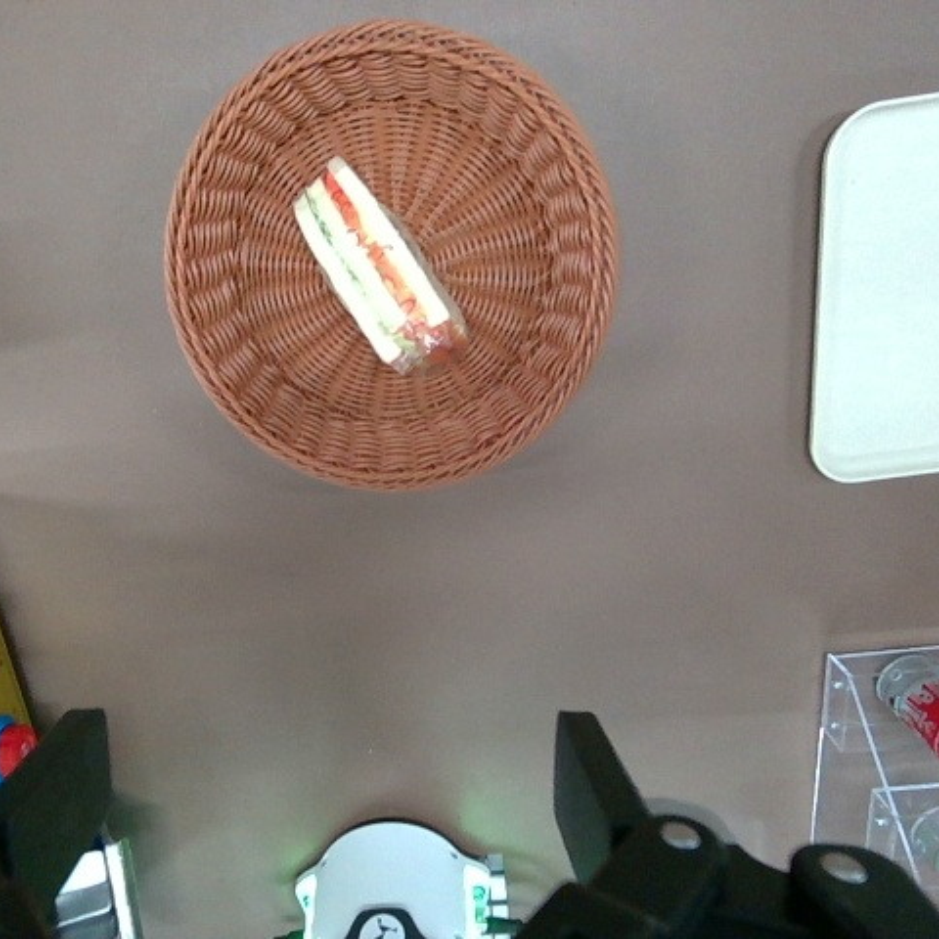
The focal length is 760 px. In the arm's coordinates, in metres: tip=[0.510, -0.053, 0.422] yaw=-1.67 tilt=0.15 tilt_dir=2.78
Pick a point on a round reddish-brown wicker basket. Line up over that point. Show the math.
Round reddish-brown wicker basket: at (452, 132)
Where the gripper would land: (396, 377)
Error right in the picture ≈ 0.038 m
Error up in the picture ≈ 0.163 m
Picture right, in the arm's axes = (cos(yaw), sin(yaw)) = (cos(-1.67), sin(-1.67)) = (-0.099, -0.995)
Picture up, in the arm's axes = (-sin(yaw), cos(yaw)) = (0.995, -0.099)
Move = error right × picture right + error up × picture up = 0.038 × (-0.099, -0.995) + 0.163 × (0.995, -0.099) = (0.158, -0.054) m
Goal = tip + move = (0.510, -0.053) + (0.158, -0.054) = (0.668, -0.107) m
Distance to move = √(0.158² + (-0.054)²) = 0.167 m
Lined up before moving (within 0.02 m)? 0.167 ≥ 0.02, so no
